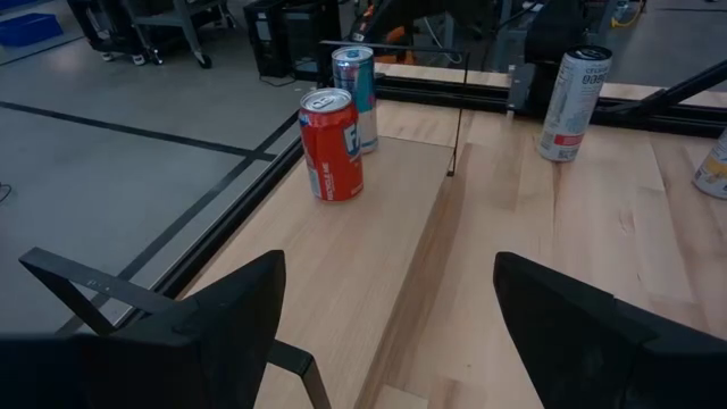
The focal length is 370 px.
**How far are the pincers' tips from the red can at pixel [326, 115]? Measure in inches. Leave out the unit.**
11.5

